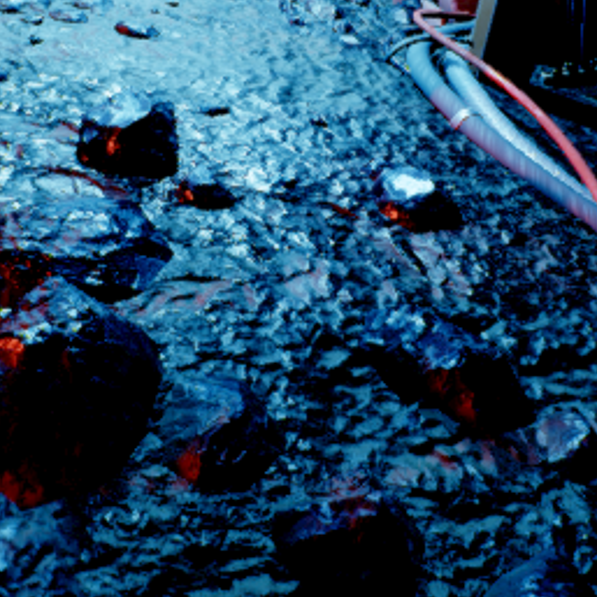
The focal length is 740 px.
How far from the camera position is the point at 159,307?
119 cm

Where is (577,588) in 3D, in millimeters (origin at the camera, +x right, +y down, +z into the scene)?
(305, 305, 897)

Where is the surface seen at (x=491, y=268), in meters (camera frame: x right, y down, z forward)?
(0.39, -0.07, 1.51)

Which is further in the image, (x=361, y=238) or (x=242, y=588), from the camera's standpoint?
(x=361, y=238)

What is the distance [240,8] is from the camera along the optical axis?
2.64 m

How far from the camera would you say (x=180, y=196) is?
4.80ft

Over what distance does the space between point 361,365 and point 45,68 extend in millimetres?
1189

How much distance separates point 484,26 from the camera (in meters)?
2.37

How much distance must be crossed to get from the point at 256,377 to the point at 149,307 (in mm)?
210

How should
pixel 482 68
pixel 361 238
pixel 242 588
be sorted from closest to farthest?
pixel 242 588 < pixel 361 238 < pixel 482 68

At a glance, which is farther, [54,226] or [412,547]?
[54,226]

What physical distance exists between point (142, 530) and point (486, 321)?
0.72 meters

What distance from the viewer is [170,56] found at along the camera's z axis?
2.06m

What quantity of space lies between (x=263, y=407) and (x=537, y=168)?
1.13 meters

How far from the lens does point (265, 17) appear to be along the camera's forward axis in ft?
8.55

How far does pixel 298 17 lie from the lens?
270 centimetres

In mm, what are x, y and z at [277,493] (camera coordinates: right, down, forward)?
(-26, 228, 981)

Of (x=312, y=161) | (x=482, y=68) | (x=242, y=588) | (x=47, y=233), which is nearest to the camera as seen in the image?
(x=242, y=588)

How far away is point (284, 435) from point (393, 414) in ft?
0.61

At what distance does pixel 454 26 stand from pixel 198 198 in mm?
1622

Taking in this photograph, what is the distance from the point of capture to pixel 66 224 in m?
1.23

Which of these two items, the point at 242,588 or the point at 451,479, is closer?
the point at 242,588

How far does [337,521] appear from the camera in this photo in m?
0.89
